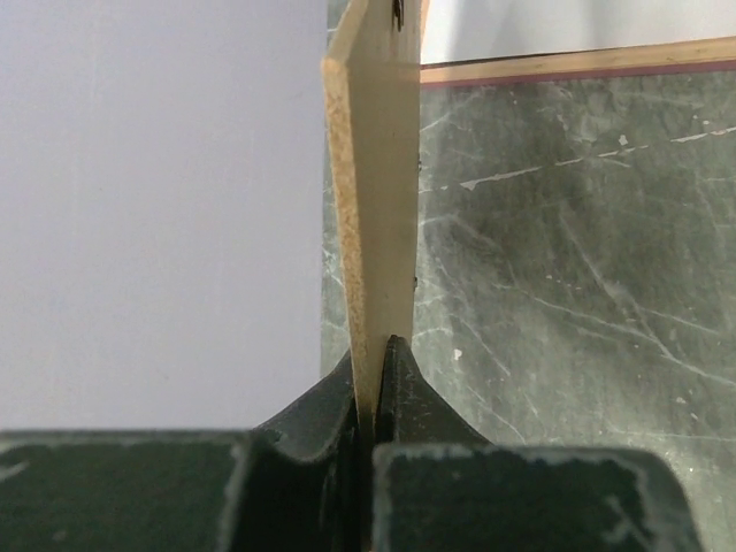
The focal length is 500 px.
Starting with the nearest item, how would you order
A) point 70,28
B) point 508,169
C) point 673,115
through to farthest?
point 673,115
point 508,169
point 70,28

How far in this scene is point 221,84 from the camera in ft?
2.177

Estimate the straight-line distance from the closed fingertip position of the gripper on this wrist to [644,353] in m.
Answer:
0.303

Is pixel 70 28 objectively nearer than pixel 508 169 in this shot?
No

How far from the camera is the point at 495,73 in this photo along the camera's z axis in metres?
0.471

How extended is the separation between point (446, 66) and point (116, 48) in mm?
382

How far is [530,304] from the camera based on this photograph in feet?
1.478

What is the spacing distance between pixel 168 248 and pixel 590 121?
49.2 cm

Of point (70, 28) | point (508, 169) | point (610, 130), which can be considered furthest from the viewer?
point (70, 28)

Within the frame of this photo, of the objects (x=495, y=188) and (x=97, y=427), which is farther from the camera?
(x=97, y=427)

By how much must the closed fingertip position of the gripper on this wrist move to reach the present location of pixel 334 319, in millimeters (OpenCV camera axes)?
(-52, 43, 564)

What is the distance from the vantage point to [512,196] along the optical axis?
1.543 ft

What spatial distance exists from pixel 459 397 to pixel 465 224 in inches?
7.16

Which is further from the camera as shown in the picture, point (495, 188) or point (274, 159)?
point (274, 159)

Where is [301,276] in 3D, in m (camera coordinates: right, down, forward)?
(-0.094, 0.001, 0.729)

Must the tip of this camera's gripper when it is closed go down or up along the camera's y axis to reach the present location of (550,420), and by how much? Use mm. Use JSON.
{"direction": "down", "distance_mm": 110}

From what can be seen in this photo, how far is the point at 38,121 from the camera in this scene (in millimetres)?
550

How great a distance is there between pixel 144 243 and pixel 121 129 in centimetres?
13.3

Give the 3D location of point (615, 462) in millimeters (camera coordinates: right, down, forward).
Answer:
(16, 12, 31)

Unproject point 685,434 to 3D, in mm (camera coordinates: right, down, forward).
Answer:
(231, 115, 340)

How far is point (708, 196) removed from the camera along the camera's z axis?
1.092 feet

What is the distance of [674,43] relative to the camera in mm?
347

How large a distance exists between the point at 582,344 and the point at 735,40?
0.245 metres

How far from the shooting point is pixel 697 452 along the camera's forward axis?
0.334m

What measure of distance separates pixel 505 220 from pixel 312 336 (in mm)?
366

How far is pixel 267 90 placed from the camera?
0.702 m

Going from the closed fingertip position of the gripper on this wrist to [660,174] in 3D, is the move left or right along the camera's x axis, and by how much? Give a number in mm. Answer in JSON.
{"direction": "right", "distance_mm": 217}
